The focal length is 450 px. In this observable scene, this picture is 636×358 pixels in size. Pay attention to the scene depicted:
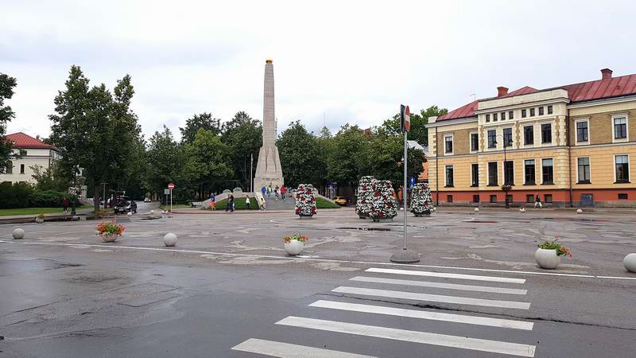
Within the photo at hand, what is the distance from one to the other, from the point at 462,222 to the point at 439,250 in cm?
1517

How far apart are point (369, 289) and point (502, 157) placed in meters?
54.3

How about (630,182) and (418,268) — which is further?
(630,182)

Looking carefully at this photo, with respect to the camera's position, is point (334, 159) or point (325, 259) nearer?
point (325, 259)

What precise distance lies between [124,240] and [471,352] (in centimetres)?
1730

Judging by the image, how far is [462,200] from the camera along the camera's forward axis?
6141cm

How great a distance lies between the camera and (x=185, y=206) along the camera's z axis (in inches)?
2753

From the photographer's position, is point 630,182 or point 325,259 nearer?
point 325,259

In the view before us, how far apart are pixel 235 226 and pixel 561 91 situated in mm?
43978

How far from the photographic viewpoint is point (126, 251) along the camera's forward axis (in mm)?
15414

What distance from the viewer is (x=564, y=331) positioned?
19.2ft

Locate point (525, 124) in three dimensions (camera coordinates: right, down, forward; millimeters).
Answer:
(25449, -6692, 55562)

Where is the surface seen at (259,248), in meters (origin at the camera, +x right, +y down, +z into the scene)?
(-2.05, 2.44, 15.88)

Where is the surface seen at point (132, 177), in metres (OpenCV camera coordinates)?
(-29.20, -0.19, 71.12)

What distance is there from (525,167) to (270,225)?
133ft

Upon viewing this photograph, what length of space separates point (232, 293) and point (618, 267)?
944cm

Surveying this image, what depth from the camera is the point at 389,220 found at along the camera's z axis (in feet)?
99.8

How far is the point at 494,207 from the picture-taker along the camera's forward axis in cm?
5616

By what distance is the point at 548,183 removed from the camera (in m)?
53.5

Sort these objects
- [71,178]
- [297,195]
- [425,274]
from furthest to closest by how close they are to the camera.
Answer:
[71,178] > [297,195] > [425,274]

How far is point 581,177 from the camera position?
5234 centimetres

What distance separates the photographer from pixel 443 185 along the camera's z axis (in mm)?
63750

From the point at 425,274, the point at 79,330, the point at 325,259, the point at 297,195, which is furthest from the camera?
the point at 297,195
